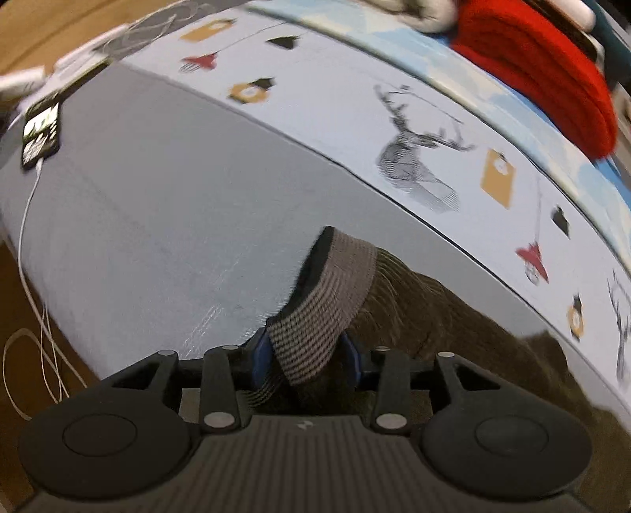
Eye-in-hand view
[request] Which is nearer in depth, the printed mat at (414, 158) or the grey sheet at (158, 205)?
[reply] The grey sheet.
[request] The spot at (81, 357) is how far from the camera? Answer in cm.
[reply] It's about 21.6 centimetres away.
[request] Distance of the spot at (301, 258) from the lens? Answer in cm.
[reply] The spot at (301, 258) sits about 28.3 centimetres away.
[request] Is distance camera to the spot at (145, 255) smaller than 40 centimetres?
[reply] Yep
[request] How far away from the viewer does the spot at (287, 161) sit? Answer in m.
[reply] Roughly 0.324 metres from the viewpoint.
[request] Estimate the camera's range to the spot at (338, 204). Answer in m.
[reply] I'd estimate 0.312 metres.
